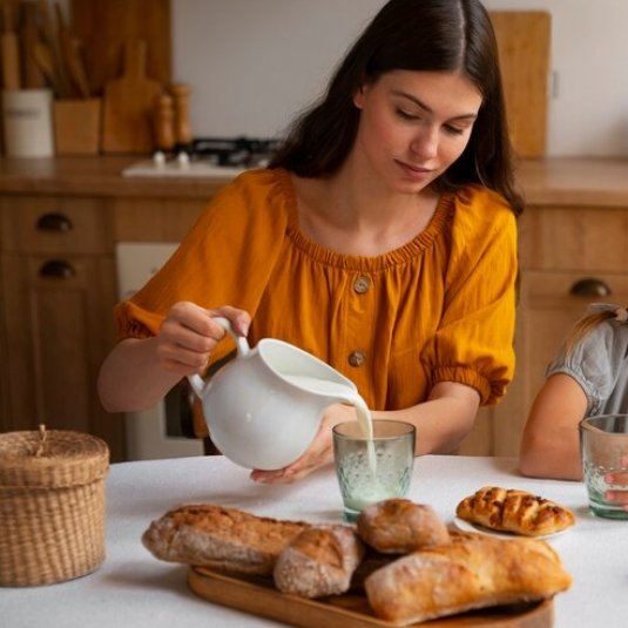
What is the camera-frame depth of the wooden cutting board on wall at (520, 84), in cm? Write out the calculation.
Edge pixels: (520, 10), (520, 158)
Actual size across the view ~ 34.4 cm
Size in the image = 158 - 10 = 148 px
Focal length ~ 1740 px
Distance = focal length * actual size / size in the image = 1740 * 34.4 / 148 = 404.4 cm
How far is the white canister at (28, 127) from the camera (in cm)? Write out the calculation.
Edge pixels: (28, 89), (28, 158)
Actual size across the view ~ 16.7 cm
Size in the image = 158 - 89 = 69 px
Distance = focal length * actual size / size in the image = 1740 * 16.7 / 69 = 421.1 cm
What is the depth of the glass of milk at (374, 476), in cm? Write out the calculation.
Edge pixels: (354, 422), (354, 521)
Actual size across the view ~ 10.5 cm
Size in the image = 521 - 422 = 99 px
Distance = focal length * actual size / size in the image = 1740 * 10.5 / 99 = 184.5 cm
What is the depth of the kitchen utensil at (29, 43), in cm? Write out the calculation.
Edge pixels: (30, 0), (34, 88)
Actual size across the view ~ 21.6 cm
Size in the image = sqrt((34 - 30)**2 + (88 - 0)**2) = 88 px
Distance = focal length * actual size / size in the image = 1740 * 21.6 / 88 = 427.1 cm
